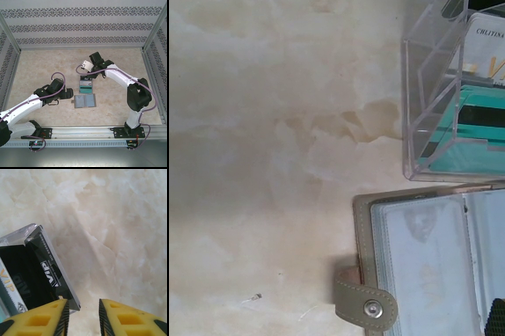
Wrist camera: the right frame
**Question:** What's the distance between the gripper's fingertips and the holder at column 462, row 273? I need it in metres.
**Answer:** The holder at column 462, row 273 is 0.161 metres away.

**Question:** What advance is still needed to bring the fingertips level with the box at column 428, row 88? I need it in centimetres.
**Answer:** 14.5 centimetres forward.

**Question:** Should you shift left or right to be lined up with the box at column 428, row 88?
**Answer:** Right, as far as I can tell.

